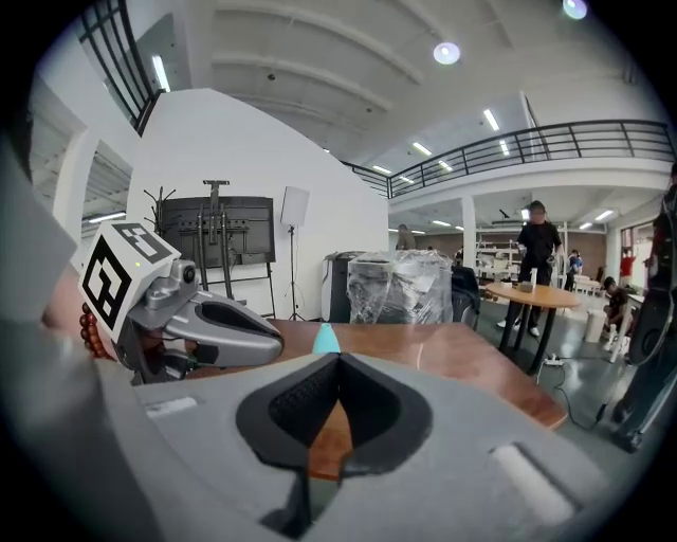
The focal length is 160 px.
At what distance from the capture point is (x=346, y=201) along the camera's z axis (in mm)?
2213

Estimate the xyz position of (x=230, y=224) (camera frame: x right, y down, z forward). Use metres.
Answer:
(-0.984, -0.427, 1.229)

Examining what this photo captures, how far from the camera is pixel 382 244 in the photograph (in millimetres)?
2758

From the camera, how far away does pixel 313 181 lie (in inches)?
73.31

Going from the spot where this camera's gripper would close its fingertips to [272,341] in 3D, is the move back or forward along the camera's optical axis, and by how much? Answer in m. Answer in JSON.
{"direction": "forward", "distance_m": 0.023}

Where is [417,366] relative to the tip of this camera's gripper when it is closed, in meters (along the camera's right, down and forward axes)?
(0.231, 0.222, 0.295)

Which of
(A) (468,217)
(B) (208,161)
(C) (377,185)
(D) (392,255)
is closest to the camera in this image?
(D) (392,255)

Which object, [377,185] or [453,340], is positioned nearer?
[453,340]

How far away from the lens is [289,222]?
156.8cm

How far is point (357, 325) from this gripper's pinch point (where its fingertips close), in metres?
0.629

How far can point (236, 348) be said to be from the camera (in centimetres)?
10.1

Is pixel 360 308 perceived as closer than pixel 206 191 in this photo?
Yes

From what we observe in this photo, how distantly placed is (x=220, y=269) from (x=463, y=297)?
2.312 meters

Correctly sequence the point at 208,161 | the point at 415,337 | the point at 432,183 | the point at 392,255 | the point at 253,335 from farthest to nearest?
1. the point at 432,183
2. the point at 208,161
3. the point at 392,255
4. the point at 415,337
5. the point at 253,335

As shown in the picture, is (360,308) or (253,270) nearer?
(360,308)

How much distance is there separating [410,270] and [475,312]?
1.188 meters

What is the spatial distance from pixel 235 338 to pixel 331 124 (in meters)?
5.598

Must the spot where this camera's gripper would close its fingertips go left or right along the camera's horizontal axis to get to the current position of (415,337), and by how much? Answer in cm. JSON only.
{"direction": "right", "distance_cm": 29.8}

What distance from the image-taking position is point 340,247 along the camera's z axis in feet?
7.109

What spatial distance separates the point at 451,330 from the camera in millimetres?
584

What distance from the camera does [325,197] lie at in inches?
78.09

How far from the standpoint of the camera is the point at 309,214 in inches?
72.89

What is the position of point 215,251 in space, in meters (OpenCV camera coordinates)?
(-1.109, -0.190, 1.198)

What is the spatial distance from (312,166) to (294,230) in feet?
3.006

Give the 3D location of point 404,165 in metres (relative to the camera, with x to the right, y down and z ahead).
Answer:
(2.002, -3.355, 4.264)

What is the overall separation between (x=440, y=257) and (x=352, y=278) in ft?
1.831

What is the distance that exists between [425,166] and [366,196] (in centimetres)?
309.4
